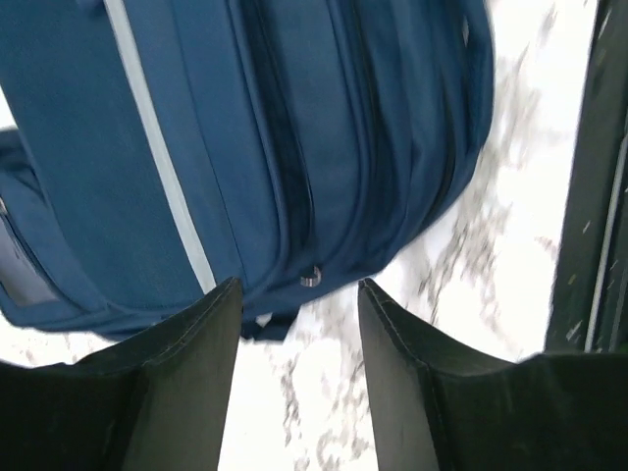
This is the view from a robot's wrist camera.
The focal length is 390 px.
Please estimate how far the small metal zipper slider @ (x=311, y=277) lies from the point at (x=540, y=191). ~198 mm.
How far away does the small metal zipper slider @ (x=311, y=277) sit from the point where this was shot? ~230 mm.
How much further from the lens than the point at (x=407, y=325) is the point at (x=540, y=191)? ~199 mm.
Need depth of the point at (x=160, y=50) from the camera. ~186 mm.
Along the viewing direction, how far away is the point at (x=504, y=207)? ~307 mm.
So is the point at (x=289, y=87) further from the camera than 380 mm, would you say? Nope.
